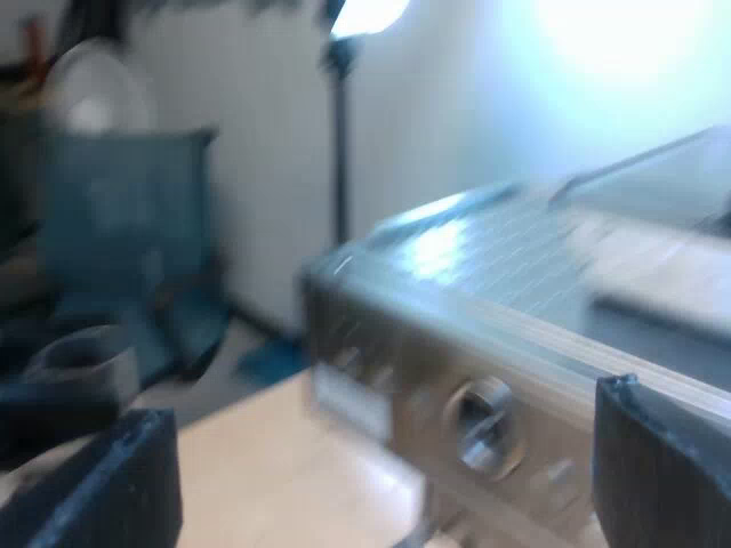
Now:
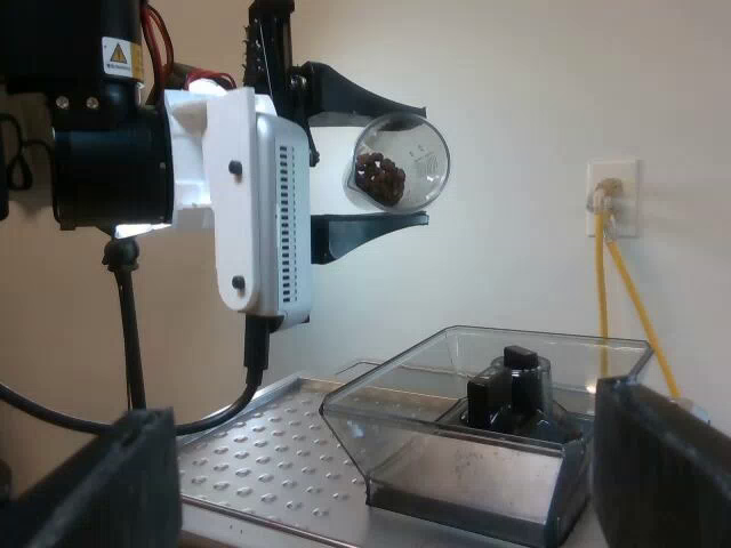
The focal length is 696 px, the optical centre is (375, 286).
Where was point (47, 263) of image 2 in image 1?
[260, 69]
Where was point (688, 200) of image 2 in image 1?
out of view
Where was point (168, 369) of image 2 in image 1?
[365, 183]
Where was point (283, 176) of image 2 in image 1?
out of view
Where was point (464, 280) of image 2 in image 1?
[698, 107]
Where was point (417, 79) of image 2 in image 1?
out of view
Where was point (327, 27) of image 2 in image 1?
out of view
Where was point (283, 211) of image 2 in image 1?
out of view
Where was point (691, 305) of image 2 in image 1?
out of view
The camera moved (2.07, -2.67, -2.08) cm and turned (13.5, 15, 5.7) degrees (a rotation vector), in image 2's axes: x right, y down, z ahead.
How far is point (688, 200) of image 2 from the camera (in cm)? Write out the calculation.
In image 1: out of view, so can't triangulate
Depth ≈ 108.4 cm
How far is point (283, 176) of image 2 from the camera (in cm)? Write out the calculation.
In image 1: out of view, so can't triangulate
Depth ≈ 28.0 cm
